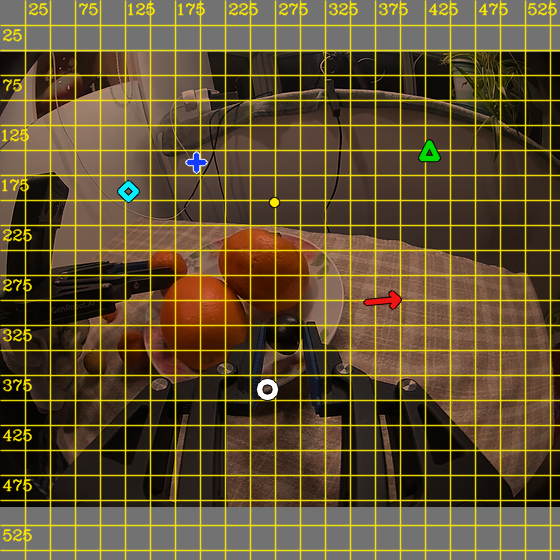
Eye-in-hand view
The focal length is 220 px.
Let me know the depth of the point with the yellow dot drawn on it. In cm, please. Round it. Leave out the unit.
45

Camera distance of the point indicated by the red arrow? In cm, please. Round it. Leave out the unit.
18

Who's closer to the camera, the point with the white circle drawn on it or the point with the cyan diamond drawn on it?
point with the white circle drawn on it

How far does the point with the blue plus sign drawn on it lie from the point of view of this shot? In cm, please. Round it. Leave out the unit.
45

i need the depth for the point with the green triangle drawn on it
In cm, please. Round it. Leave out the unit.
24

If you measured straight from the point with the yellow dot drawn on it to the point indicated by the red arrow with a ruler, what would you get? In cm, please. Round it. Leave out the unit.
35

